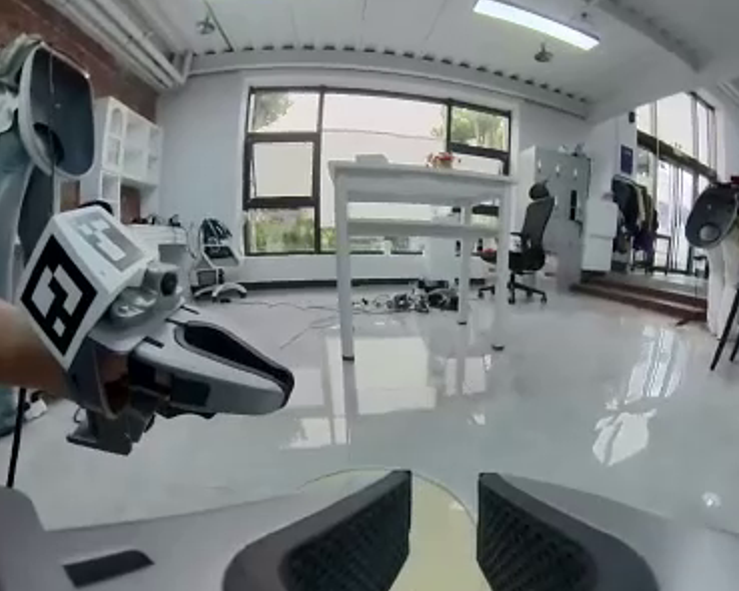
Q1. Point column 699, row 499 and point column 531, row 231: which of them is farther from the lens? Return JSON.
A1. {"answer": "point column 531, row 231"}

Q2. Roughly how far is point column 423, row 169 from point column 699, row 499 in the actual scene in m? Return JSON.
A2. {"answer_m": 1.32}

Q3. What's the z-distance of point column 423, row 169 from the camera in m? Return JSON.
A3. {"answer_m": 1.16}

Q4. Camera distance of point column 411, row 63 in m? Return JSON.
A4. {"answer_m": 3.38}

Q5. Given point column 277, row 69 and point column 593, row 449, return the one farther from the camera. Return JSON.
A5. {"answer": "point column 277, row 69"}

